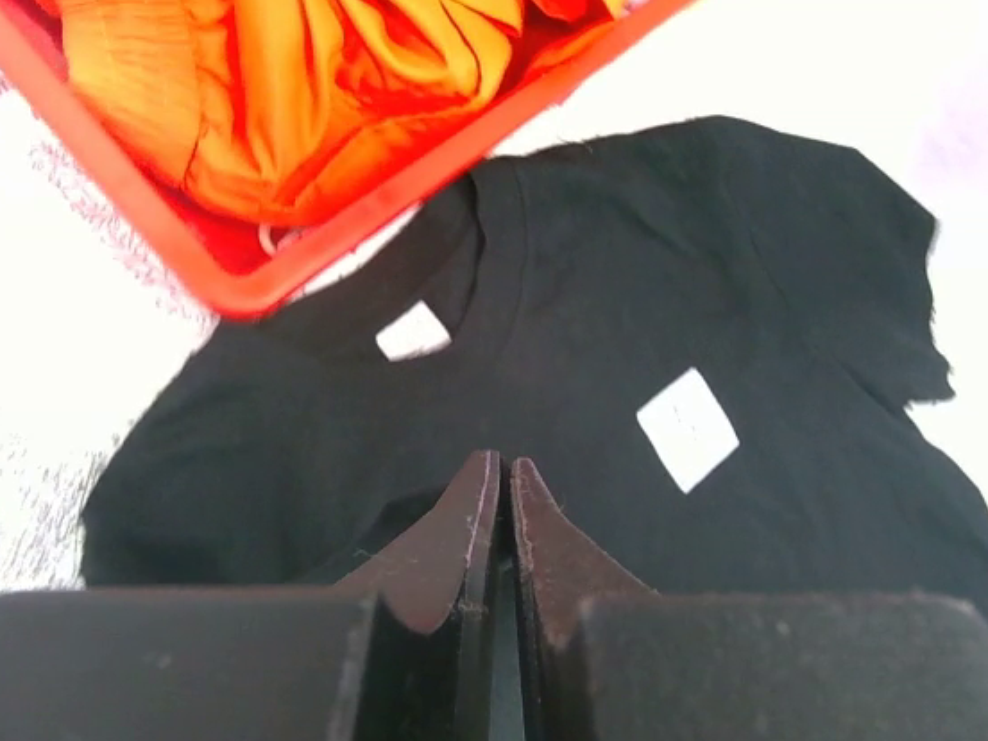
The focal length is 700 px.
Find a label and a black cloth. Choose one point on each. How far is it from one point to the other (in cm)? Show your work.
Label: at (686, 423), depth ≈ 39.7 cm
Black cloth: at (741, 253), depth ≈ 42.2 cm
Offset in the image plane ≈ 10.9 cm
Depth offset = 42.2 − 39.7 = 2.5 cm
Straight-line distance = √(offset in the image plane² + depth offset²) = √(10.9² + 2.5²) = 11.2 cm
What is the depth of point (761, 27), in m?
0.450
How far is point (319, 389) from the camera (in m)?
0.327
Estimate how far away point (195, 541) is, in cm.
30.0
